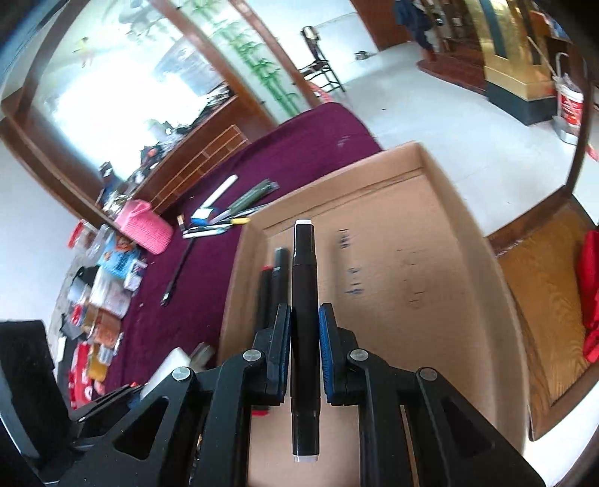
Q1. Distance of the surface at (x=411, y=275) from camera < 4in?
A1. No

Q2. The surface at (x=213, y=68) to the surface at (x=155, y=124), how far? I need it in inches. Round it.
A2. The surface at (x=213, y=68) and the surface at (x=155, y=124) sit about 19in from each other.

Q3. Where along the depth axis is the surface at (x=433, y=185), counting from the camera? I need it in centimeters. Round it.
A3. The range from the camera to the surface at (x=433, y=185) is 17cm.

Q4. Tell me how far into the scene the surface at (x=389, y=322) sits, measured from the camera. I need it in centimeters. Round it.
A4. Measured from the camera, the surface at (x=389, y=322) is 15cm away.

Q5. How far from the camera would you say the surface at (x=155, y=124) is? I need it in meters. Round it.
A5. In this image, the depth of the surface at (x=155, y=124) is roughly 0.96m.

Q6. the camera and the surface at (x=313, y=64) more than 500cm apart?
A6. No

